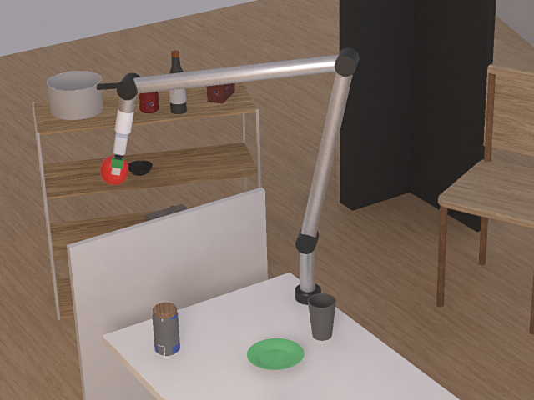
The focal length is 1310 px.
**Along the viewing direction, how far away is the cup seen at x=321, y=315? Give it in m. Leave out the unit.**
3.48

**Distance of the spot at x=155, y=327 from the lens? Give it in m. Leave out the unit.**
3.45

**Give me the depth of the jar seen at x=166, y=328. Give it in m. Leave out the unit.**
3.44

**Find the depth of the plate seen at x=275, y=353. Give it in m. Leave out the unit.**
3.47

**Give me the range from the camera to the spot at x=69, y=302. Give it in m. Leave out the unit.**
5.11

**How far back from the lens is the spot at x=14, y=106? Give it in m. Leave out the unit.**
6.95

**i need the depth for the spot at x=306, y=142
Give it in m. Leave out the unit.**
6.44

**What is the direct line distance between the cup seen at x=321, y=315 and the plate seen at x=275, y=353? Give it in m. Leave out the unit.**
0.16

